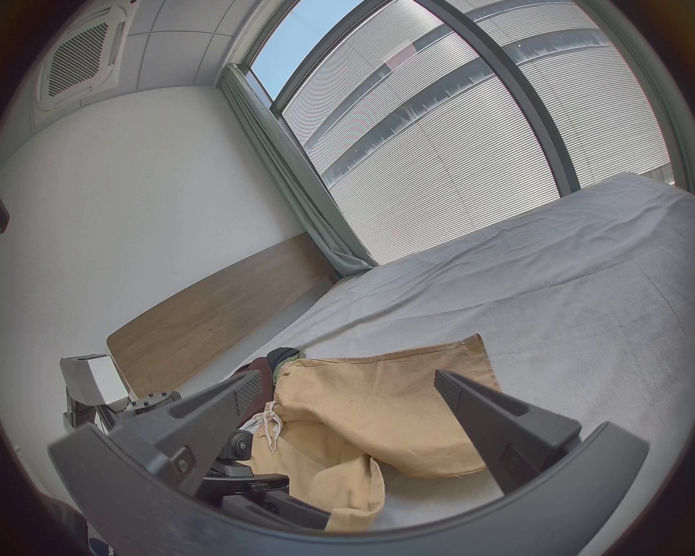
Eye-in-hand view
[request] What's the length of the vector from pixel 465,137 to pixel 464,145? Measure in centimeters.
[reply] 4.5 centimeters
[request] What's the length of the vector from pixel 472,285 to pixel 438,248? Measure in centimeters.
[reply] 51.5 centimeters
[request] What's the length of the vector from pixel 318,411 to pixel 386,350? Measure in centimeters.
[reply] 20.7 centimeters
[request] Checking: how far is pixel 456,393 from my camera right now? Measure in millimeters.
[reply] 66 millimeters
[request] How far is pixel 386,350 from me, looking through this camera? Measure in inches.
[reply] 16.1 inches
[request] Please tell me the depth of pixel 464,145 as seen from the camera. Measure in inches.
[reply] 30.4 inches
